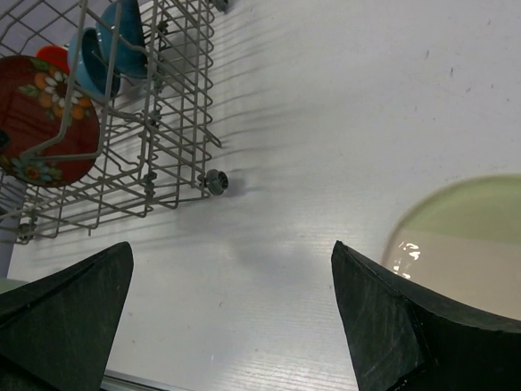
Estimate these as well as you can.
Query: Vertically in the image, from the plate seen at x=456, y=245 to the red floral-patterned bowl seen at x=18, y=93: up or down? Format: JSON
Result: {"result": "up"}
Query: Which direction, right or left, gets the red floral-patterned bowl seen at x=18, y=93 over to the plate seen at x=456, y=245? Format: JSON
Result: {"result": "right"}
